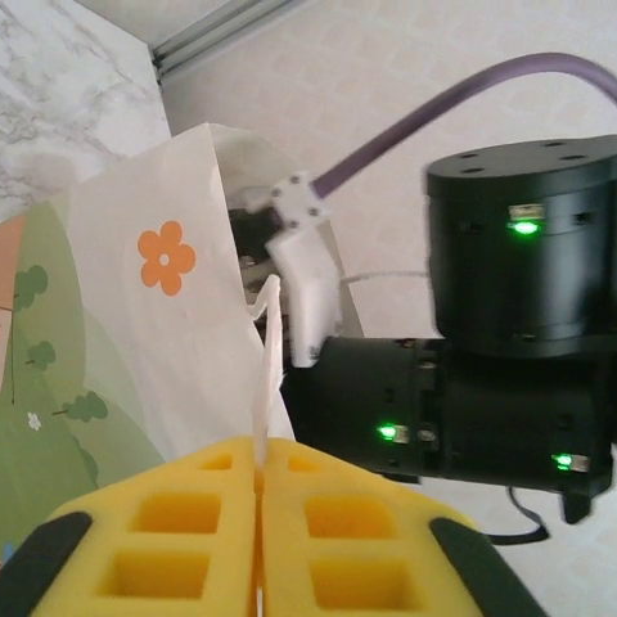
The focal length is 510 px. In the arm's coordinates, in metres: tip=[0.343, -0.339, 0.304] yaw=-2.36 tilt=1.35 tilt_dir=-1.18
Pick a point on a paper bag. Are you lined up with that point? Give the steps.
Paper bag: at (53, 321)
Spot straight below the gripper: left of the picture
Gap right in the picture ~ 0.029 m
Gap up in the picture ~ 0.086 m
Picture right, in the arm's axes = (cos(yaw), sin(yaw)) = (cos(-2.36), sin(-2.36)) = (-0.710, -0.704)
Picture up, in the arm's axes = (-sin(yaw), cos(yaw)) = (0.704, -0.710)
Move = gap right * picture right + gap up * picture up = 0.029 * (-0.710, -0.704) + 0.086 * (0.704, -0.710) = (0.040, -0.081) m
Goal = tip + move = (0.343, -0.339) + (0.040, -0.081) = (0.383, -0.420) m
Distance to move = sqrt(0.040**2 + (-0.081)**2) = 0.090 m
Lined up (within 0.02 m)? 0.090 >= 0.02, so no
